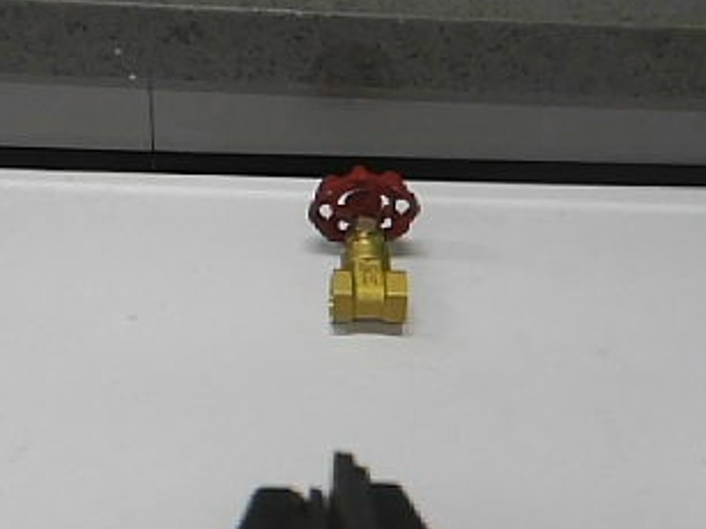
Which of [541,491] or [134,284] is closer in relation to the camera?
[541,491]

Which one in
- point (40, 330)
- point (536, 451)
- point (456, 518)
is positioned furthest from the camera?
point (40, 330)

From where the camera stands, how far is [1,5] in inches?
20.89

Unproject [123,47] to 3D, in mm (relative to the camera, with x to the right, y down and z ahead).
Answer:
(-111, -105, 546)

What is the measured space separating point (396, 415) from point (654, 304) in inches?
5.77

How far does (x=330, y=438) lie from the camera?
0.457 metres

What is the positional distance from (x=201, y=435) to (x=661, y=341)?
0.213m

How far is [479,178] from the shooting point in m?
0.613

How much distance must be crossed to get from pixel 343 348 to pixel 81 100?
0.194 m

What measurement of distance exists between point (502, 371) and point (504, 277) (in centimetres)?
6.7

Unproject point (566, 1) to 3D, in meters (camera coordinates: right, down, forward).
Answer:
(0.105, -0.129, 0.561)

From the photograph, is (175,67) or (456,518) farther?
(175,67)

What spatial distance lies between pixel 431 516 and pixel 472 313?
0.122 m

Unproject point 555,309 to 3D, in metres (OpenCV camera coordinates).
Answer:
(0.094, 0.021, 0.529)

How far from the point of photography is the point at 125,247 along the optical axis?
21.48 inches

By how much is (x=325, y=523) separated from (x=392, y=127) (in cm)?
48.4

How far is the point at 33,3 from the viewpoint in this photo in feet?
1.740

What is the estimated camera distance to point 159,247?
1.796 ft

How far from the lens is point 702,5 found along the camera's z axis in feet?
1.853

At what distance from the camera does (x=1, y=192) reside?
0.574 metres

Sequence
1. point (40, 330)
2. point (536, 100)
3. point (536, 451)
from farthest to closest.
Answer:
point (536, 100) > point (40, 330) > point (536, 451)

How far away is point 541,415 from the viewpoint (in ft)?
1.559
